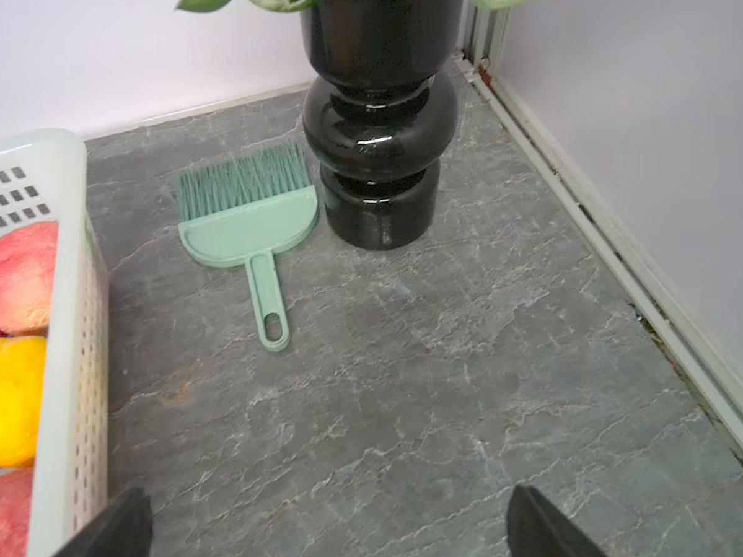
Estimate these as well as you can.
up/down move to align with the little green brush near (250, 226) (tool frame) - down: 3.2 cm
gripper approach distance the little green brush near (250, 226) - 26.7 cm
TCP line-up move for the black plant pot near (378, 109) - right: 2.9 cm and up: 6.1 cm
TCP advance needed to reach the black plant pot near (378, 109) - 19.8 cm
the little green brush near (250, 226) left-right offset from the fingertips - left: 6.6 cm
